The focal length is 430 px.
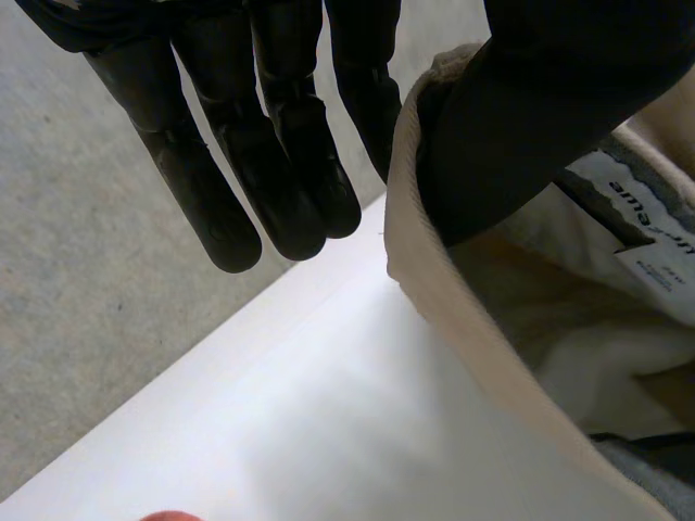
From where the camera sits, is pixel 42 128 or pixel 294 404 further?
pixel 42 128

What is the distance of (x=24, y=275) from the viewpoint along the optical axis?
1.561 feet

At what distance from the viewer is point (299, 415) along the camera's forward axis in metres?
0.32

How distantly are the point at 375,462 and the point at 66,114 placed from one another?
0.51 meters

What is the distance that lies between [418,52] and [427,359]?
0.62 m

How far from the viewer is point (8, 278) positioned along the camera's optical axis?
1.537 feet

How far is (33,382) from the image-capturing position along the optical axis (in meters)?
0.49

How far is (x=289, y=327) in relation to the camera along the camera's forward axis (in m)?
0.46

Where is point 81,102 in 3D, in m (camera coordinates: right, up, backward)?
(-0.311, 0.189, -0.492)

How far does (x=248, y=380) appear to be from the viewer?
410mm

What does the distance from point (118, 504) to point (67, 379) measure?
0.729 ft

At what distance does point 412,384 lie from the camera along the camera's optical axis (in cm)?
28.3

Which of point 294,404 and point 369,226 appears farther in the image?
point 369,226

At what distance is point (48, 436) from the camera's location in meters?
0.50

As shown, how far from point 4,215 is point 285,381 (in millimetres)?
369

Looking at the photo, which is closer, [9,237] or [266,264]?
[9,237]

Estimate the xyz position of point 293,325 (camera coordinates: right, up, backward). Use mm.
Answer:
(-59, -66, -459)

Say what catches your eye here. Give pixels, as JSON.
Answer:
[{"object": "white label", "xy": [646, 223]}]
